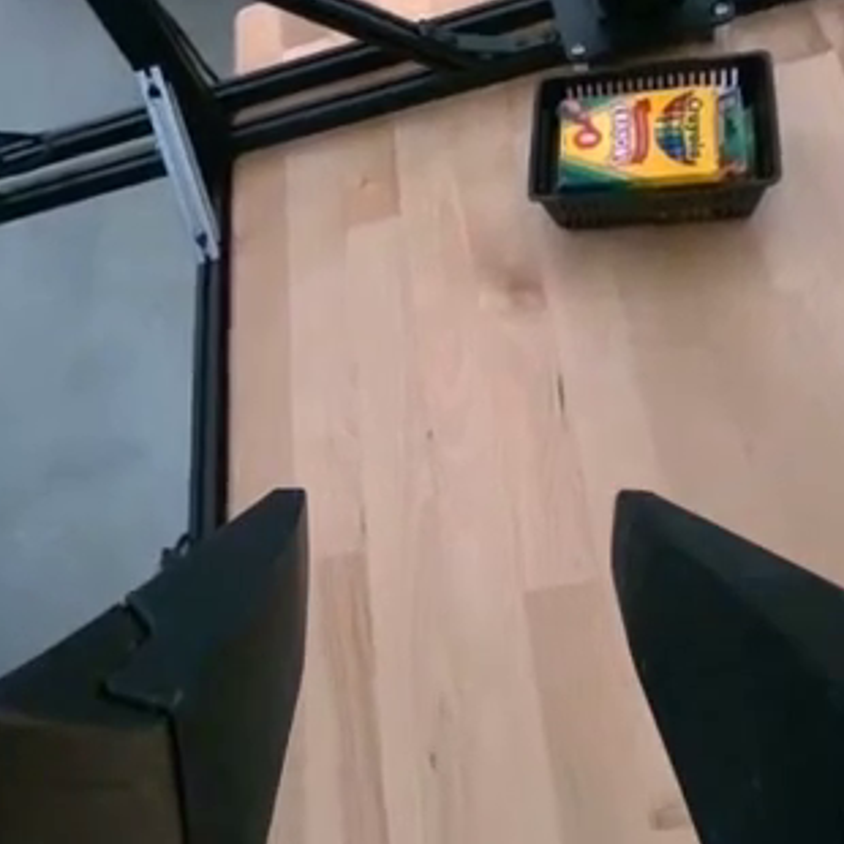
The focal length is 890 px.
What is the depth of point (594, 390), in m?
0.565
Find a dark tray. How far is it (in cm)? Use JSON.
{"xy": [559, 189], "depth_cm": 57.8}
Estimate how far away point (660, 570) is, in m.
0.092
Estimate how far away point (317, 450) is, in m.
0.603
